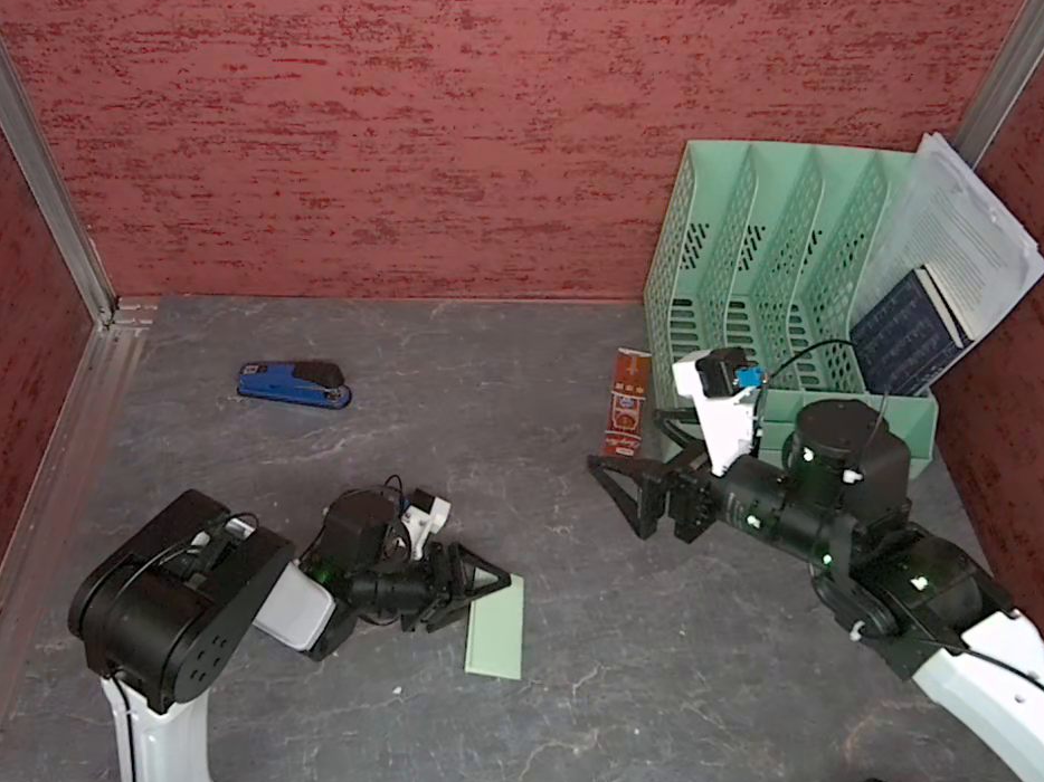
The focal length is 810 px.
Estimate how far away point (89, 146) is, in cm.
105.9
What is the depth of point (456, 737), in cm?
83.8
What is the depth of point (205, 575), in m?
0.584
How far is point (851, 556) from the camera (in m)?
0.537
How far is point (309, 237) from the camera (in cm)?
118.0
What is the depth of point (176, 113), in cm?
101.8
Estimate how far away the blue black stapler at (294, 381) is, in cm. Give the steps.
Real size ≈ 15.4 cm
Edges: (238, 373), (351, 389)
Apparent size = √((351 - 238)² + (389 - 373)²) = 114 px
Depth = focal length × real size / apparent size = 810 × 15.4 / 114 = 109.4 cm
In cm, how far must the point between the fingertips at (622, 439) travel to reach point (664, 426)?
4.9
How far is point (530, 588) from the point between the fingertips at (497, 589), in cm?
5.0
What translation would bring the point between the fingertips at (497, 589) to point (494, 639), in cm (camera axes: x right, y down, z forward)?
-0.5, 4.9, -2.4
